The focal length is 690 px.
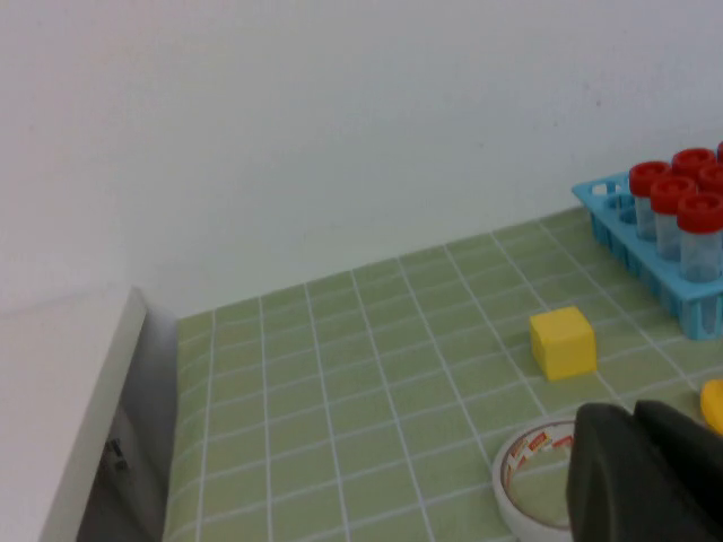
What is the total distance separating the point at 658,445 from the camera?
97 millimetres

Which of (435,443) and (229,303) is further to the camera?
(229,303)

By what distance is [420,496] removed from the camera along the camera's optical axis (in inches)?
18.59

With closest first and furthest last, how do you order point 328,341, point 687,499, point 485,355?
point 687,499 → point 485,355 → point 328,341

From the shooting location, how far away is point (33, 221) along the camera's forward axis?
2.331 feet

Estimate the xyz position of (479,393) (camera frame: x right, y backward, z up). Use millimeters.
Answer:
(92, -550, -92)

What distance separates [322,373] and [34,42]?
0.40 meters

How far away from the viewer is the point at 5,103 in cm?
65.0

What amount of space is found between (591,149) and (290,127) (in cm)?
32.1

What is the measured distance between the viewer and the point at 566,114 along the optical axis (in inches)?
28.07

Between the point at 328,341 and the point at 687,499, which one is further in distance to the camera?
the point at 328,341

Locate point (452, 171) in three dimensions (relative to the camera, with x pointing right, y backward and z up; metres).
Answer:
(0.095, -0.737, 0.116)

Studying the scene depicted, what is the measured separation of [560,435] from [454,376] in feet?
0.39

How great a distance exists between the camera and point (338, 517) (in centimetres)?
47.3

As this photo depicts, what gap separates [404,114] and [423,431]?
331 millimetres

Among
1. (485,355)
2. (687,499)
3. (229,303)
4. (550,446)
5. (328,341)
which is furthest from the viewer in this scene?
(229,303)

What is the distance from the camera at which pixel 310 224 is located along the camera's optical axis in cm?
74.9

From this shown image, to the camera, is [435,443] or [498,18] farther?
[498,18]

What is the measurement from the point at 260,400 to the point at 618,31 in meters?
0.49

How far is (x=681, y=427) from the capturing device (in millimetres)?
102

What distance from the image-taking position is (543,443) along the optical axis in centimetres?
47.9

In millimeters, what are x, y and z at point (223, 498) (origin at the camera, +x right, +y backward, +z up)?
(-105, -517, -165)

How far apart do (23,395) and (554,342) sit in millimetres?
451
